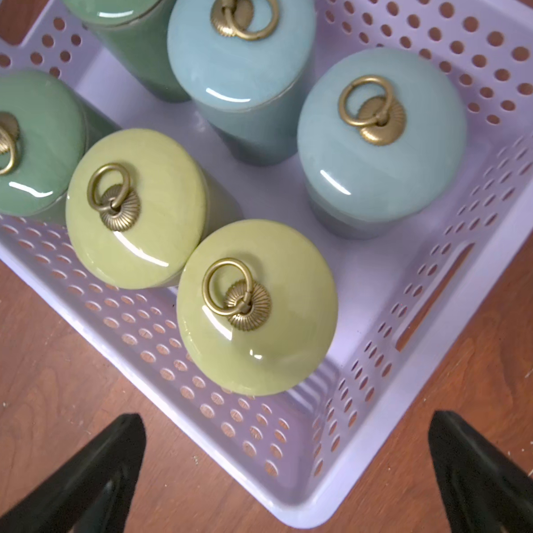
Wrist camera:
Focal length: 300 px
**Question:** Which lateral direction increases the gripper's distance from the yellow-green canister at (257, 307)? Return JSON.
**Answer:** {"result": "right"}

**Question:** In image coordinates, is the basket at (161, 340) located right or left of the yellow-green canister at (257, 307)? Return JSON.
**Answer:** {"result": "left"}

